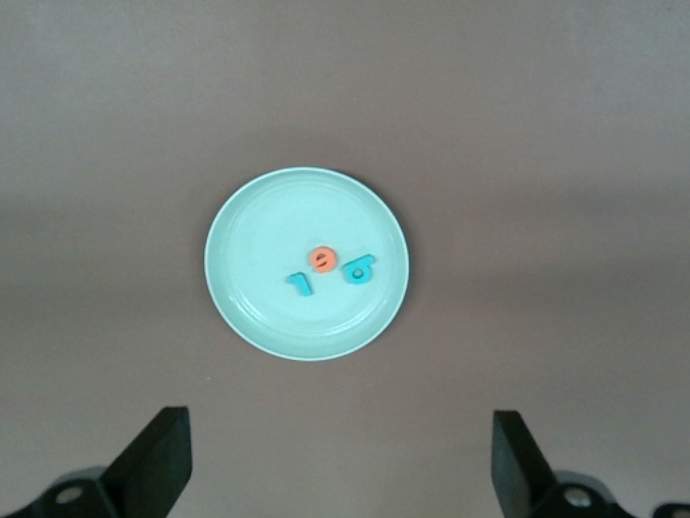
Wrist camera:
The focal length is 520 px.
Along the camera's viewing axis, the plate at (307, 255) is 52 cm out.
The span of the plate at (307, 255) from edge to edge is 20 cm.
